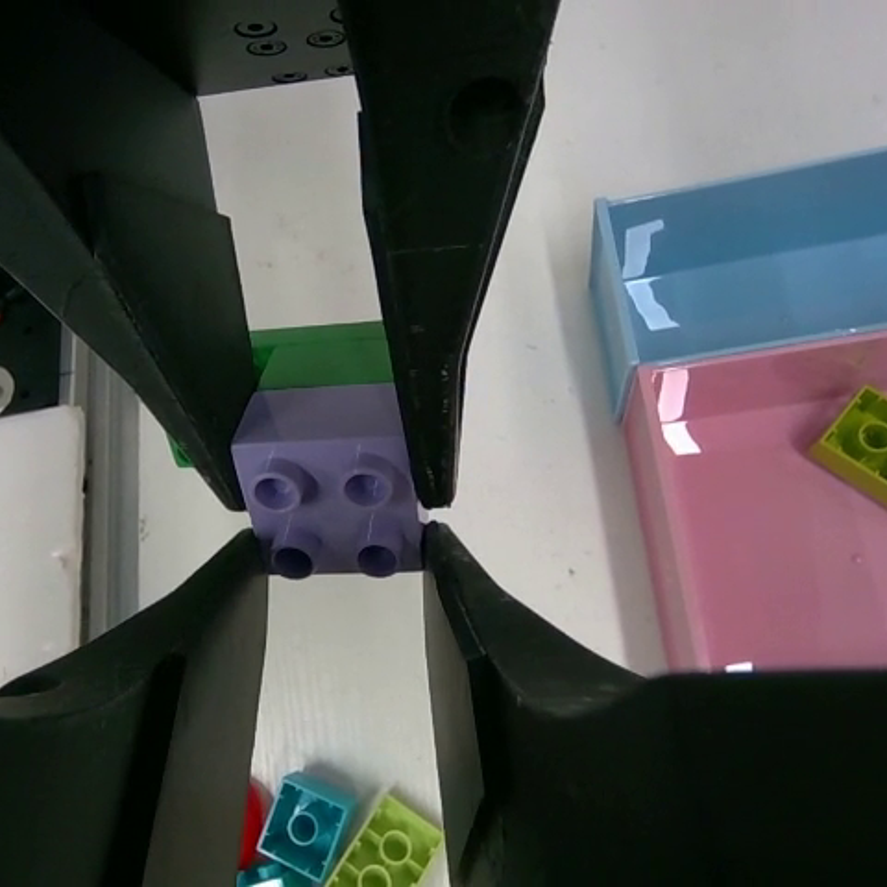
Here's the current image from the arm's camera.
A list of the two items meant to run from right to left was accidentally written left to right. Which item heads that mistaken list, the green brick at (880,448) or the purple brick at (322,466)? the purple brick
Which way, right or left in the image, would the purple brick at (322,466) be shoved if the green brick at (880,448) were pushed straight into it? left
